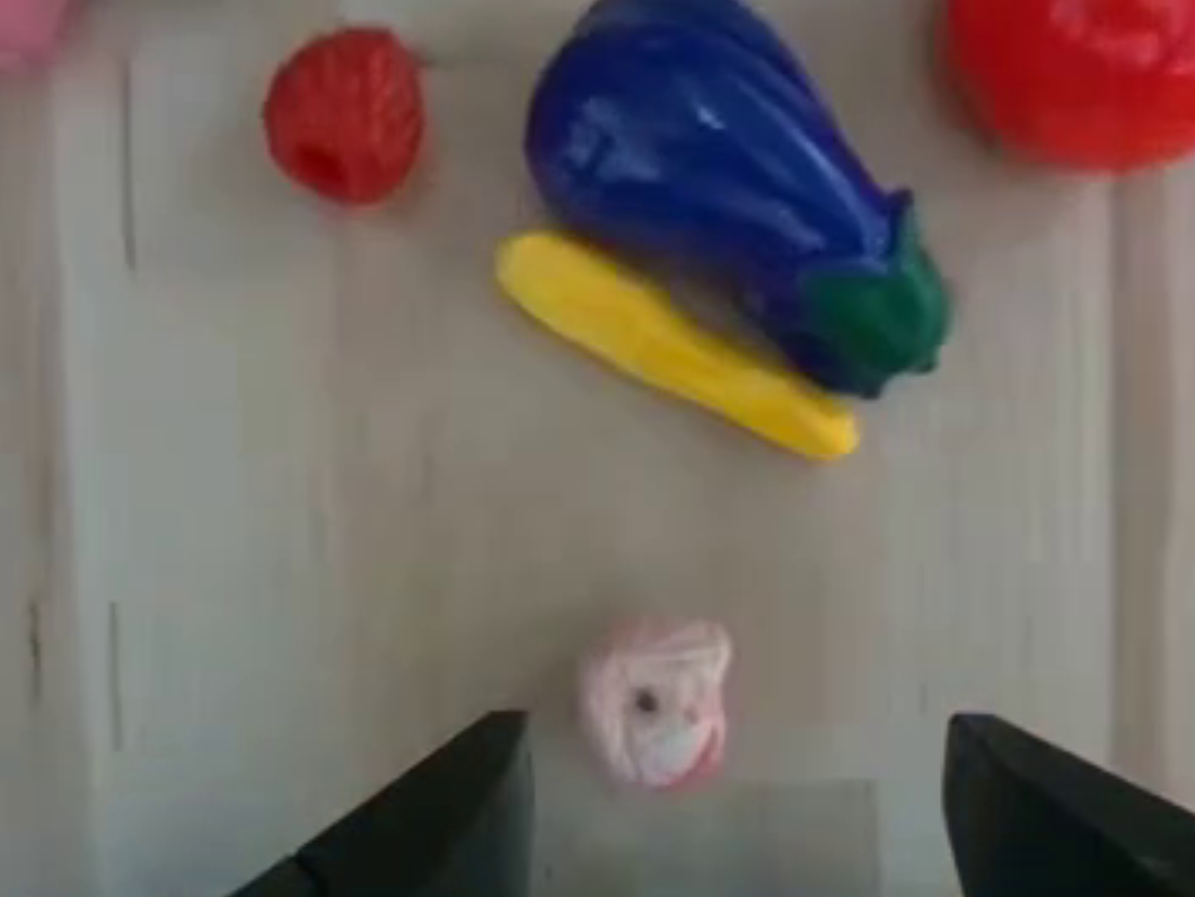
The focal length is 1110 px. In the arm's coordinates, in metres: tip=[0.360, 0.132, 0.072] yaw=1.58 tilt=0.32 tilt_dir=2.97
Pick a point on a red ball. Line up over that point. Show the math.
Red ball: at (1118, 62)
Where the gripper would land: (707, 674)
Offset right in the image ≈ 0.059 m
Offset up in the image ≈ 0.089 m
Image right, in the arm's axes = (cos(yaw), sin(yaw)) = (cos(1.58), sin(1.58)) = (-0.009, 1.000)
Image up, in the arm's axes = (-sin(yaw), cos(yaw)) = (-1.000, -0.009)
Move = offset right × image right + offset up × image up = 0.059 × (-0.009, 1.000) + 0.089 × (-1.000, -0.009) = (-0.090, 0.058) m
Goal = tip + move = (0.360, 0.132) + (-0.090, 0.058) = (0.270, 0.190) m
Length of the move = √((-0.090)² + 0.058²) = 0.107 m
Lined up before moving (within 0.02 m)? 0.107 ≥ 0.02, so no
